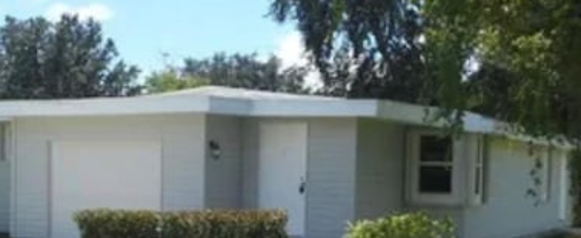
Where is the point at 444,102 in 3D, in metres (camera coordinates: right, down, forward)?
(1.42, -0.16, 9.69)

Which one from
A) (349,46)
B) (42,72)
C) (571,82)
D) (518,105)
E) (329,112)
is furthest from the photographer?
(42,72)

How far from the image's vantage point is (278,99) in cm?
1632

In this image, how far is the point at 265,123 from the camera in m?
16.5

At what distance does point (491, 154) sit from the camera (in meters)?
19.2

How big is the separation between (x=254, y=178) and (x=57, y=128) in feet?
11.4

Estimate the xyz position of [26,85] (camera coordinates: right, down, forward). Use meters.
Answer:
(-12.16, -1.56, 48.52)

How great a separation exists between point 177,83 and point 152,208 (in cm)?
3428

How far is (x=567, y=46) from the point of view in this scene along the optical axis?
902 cm

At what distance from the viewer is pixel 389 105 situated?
15.6 m

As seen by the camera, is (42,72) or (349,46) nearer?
(349,46)

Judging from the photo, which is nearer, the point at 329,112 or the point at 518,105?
the point at 518,105

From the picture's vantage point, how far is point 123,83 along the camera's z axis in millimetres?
50786

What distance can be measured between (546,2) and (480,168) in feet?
31.8

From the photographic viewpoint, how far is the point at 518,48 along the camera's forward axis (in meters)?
10.3

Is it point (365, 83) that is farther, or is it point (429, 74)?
point (365, 83)

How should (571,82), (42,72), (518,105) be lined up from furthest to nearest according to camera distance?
1. (42,72)
2. (518,105)
3. (571,82)

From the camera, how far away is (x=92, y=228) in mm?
13715

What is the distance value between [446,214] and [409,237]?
20.0ft

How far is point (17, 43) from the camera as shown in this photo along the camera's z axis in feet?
160

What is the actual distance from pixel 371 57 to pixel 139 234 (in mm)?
18153

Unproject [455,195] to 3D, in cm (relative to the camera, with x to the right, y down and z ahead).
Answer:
(274, 128, 1746)

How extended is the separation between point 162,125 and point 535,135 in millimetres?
6807
